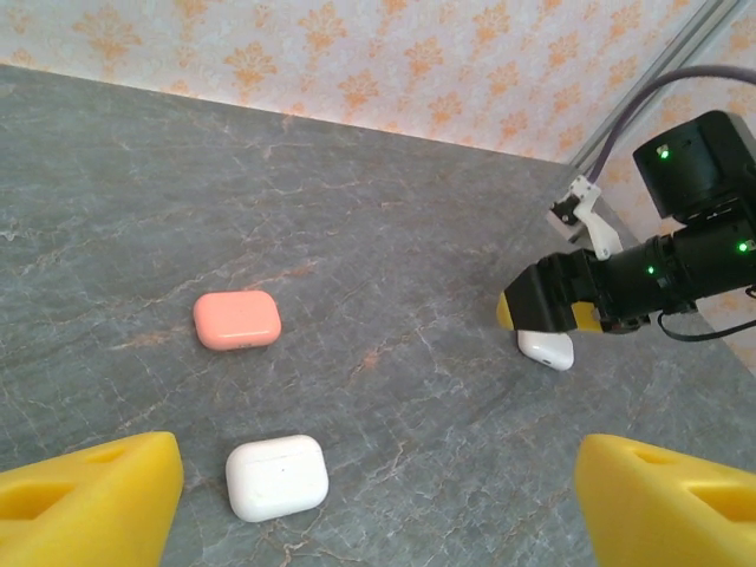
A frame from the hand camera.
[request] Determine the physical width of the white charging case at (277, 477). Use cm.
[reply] 5.8 centimeters
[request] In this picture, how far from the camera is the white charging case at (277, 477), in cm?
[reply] 27.0 centimeters
